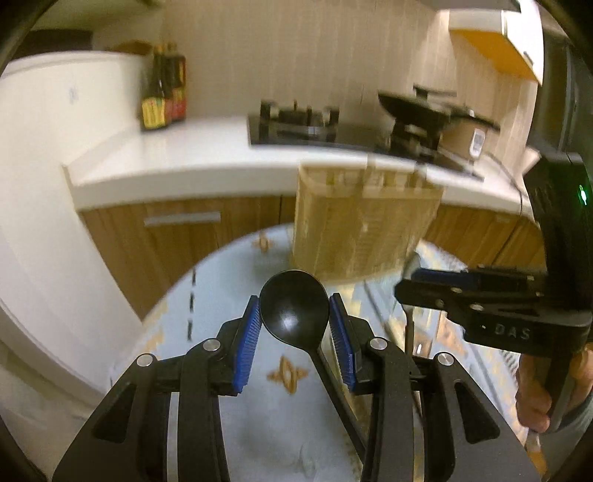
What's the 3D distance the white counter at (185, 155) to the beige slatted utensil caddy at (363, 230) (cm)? 30.4 centimeters
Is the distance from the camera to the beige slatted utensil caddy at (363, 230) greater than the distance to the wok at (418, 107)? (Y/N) N
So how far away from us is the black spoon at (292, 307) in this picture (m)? 0.116 meters
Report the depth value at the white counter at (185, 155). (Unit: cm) 32.9 centimeters
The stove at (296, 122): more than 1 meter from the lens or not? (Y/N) N
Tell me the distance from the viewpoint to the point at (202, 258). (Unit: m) 0.422 meters
